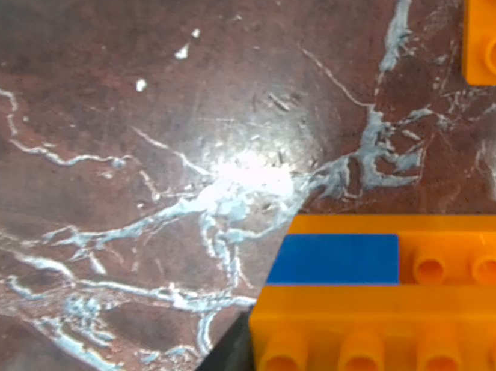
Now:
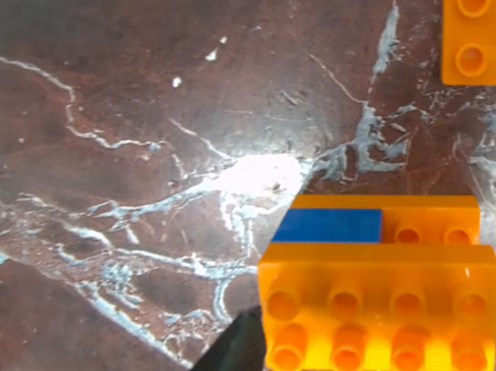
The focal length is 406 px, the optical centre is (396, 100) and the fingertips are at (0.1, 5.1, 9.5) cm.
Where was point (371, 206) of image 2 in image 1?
[384, 230]
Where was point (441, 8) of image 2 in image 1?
out of view
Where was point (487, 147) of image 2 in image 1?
out of view
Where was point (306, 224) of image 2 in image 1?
[308, 259]
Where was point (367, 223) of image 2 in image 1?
[382, 256]
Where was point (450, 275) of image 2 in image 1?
[489, 328]
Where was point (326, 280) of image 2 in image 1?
[336, 333]
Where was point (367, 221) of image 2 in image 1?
[381, 254]
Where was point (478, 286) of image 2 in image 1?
out of view
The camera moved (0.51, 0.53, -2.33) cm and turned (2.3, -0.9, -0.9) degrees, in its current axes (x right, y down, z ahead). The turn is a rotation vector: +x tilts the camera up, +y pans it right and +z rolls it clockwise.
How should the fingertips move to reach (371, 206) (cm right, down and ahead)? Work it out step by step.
Match in image 1: (384, 230)
Lens distortion: small
With the camera's turn undone = (384, 230) rotated by (-2.3, 0.9, 0.9) degrees = (388, 248)
Disparity in y = 248 - 206 = 42 px
Pixels from centre = 248 - 100 = 148 px
Depth = (focal length * move down - pixels from centre * move ahead) / disparity = (406 * 0.53 - 148 * (-2.33)) / 42 = (215.18 - (-344.84)) / 42 = 560.02 / 42 = 13.3 cm
Right of the camera: about -0.8 cm
Down from the camera: about 3.2 cm
Offset = (right, down, depth) - fingertips = (-0.8, 3.2, 13.3) - (0.1, 5.1, 9.5) = (-0.9, -1.9, 3.8) cm
Between the fingers? no
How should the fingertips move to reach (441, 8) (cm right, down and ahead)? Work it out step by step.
Match in image 1: out of view, so can't triangulate
Depth: about 12.9 cm
Right of the camera: about 1.4 cm
Down from the camera: about -2.7 cm
Offset = (right, down, depth) - fingertips = (1.4, -2.7, 12.9) - (0.1, 5.1, 9.5) = (1.3, -7.8, 3.4) cm
Between the fingers? no
